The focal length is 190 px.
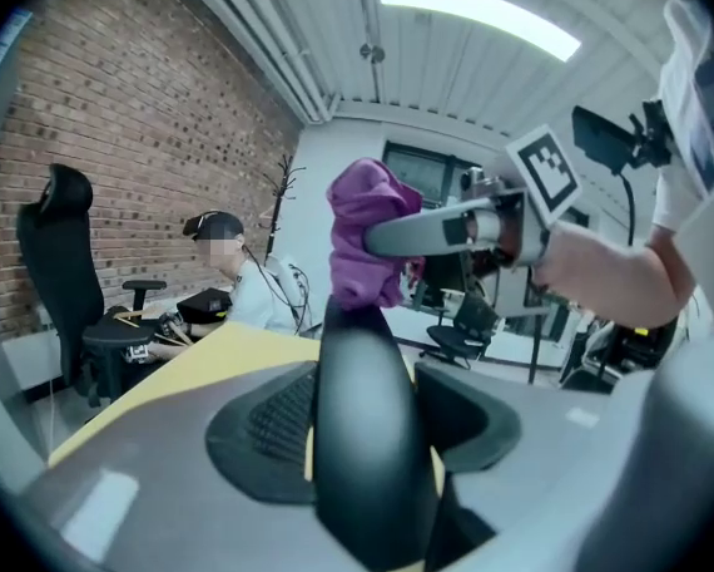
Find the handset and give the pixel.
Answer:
(361, 397)

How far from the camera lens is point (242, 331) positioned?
0.52 metres

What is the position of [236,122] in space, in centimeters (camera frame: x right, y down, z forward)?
(-104.3, -136.1, 111.2)

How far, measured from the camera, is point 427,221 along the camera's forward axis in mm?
125

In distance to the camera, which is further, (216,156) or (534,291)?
(216,156)

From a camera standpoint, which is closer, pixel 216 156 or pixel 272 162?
pixel 216 156

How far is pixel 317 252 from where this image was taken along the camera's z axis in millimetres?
2334

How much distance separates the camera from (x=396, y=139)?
2017mm

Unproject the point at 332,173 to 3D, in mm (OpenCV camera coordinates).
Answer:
(-311, -1386, 2106)

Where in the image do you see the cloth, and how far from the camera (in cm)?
[351, 237], 15.0 cm

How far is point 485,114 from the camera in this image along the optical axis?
1.31 meters

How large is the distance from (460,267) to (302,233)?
2.37 metres

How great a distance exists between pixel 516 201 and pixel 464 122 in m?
2.58

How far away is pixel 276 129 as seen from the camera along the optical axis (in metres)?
1.59

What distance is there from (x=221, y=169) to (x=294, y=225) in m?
1.15

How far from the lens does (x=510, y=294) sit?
137mm

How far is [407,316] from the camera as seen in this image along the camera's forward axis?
236.9 cm

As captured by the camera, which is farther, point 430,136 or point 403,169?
point 403,169

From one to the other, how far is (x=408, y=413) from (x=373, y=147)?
257.5 centimetres
